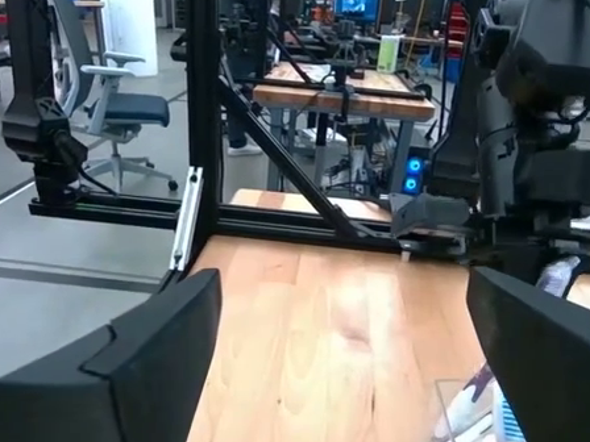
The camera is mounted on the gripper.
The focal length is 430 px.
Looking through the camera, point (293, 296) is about 21.1 in away.
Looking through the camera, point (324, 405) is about 15.5 in away.
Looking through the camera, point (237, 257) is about 24.0 in away.
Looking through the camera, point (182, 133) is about 151.2 in away.
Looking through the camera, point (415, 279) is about 23.1 in away.
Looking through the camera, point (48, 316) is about 67.1 in away.
